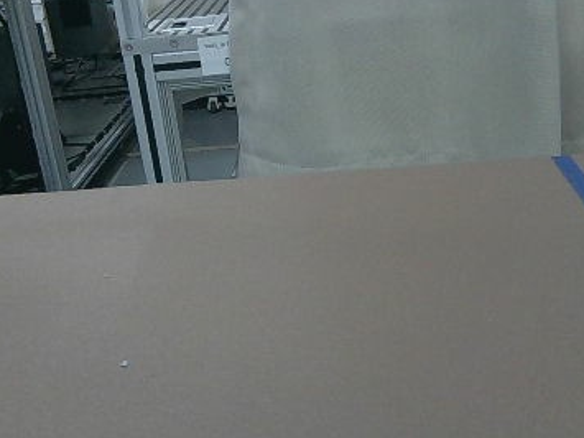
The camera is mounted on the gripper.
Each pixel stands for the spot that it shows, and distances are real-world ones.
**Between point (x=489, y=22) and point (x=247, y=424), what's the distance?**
approximately 30.2 inches

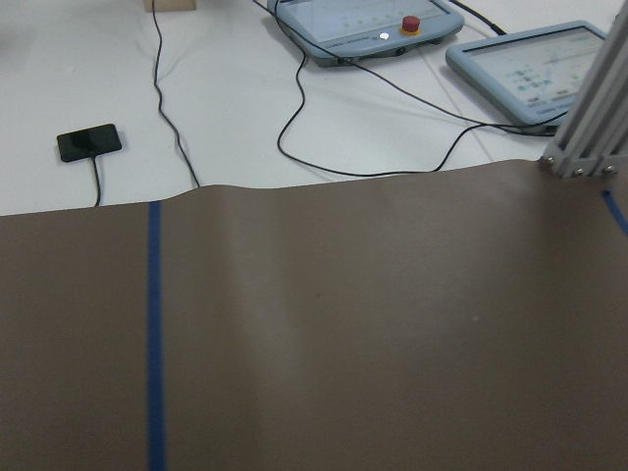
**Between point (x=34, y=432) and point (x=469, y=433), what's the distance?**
approximately 10.4 inches

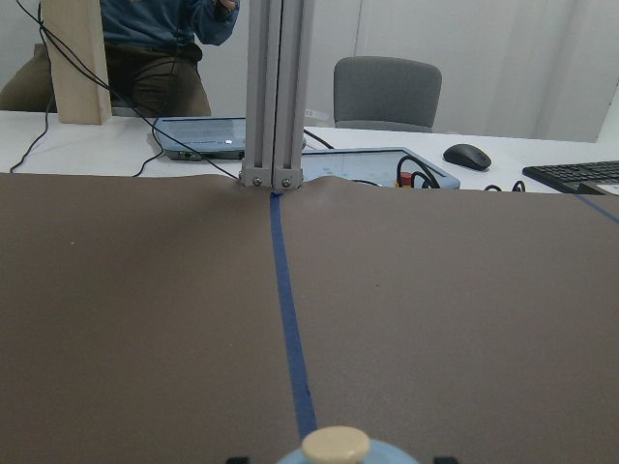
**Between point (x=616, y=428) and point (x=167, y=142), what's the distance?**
approximately 32.4 inches

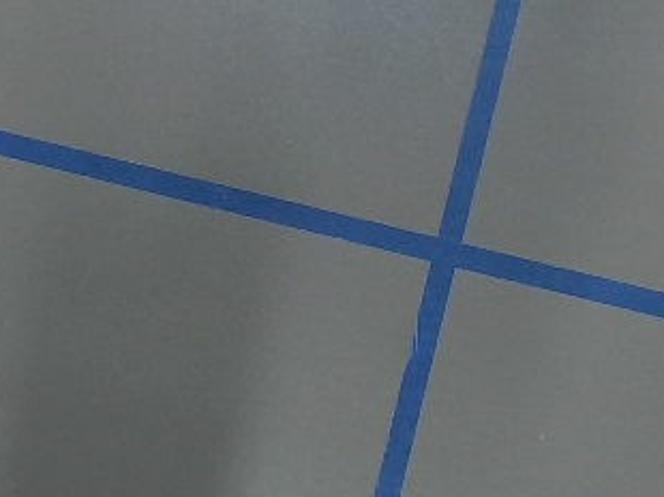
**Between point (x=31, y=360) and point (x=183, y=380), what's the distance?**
approximately 2.5 inches

